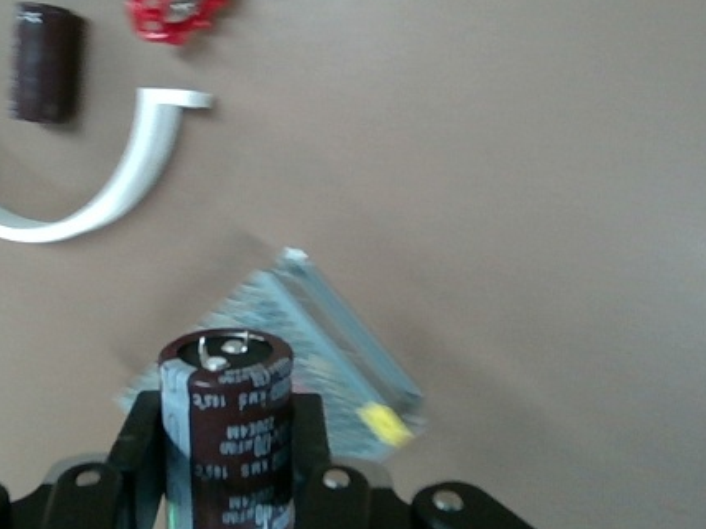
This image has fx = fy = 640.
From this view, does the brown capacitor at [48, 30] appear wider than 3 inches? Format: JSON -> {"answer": false}
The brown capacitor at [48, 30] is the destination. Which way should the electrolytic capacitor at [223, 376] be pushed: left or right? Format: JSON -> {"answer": "left"}
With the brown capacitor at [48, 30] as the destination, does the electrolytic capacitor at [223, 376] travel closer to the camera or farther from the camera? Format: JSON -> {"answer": "farther"}
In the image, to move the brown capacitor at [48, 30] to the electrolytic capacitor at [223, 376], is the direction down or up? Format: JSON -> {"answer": "down"}
